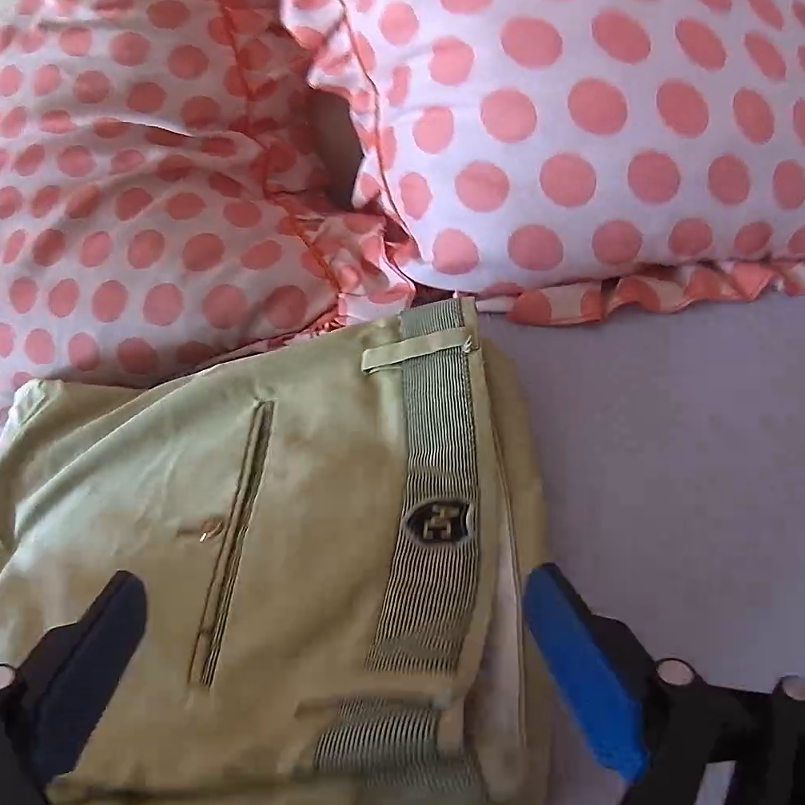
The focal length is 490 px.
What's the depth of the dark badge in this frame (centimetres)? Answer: 15.7 cm.
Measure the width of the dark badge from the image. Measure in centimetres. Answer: 2.1 cm.
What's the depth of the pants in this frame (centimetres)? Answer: 17.0 cm.
